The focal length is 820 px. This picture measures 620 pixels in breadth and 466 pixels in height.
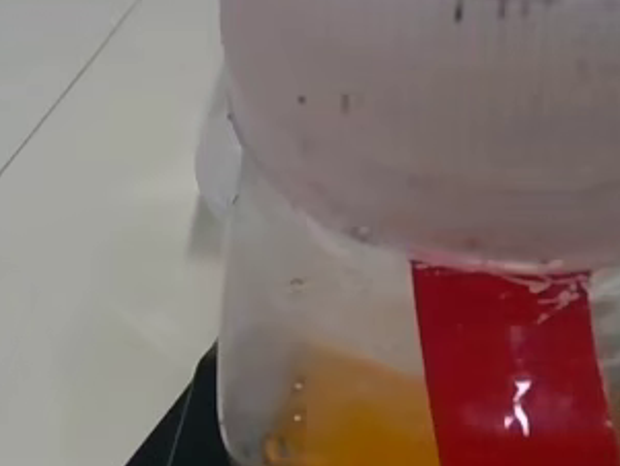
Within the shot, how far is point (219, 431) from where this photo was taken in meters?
0.068

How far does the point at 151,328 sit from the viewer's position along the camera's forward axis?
0.264m

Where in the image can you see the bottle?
(507,448)

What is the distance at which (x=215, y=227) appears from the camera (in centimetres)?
30.5

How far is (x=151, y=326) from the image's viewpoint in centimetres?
26.5

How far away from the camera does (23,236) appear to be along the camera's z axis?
31.4 centimetres

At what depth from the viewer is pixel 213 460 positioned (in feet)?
0.217

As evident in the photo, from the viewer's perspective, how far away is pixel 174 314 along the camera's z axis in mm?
269
